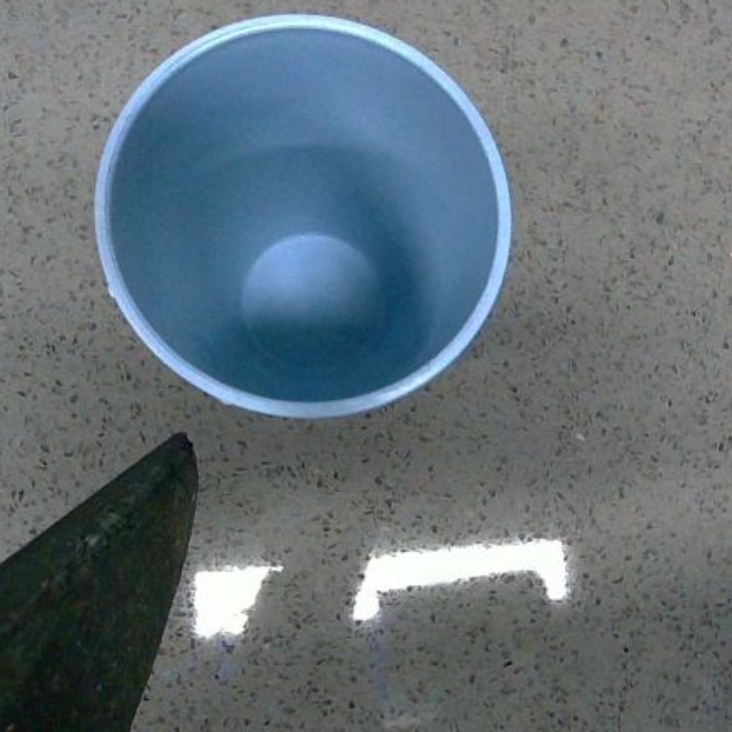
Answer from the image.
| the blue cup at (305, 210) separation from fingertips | 13.3 centimeters. |
